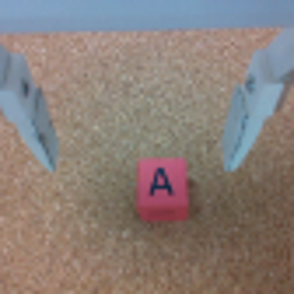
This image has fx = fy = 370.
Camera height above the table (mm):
271
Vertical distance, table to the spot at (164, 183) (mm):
33
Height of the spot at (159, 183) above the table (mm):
33
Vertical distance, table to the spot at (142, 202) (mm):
33
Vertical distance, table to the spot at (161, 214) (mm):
17
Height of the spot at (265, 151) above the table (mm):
0
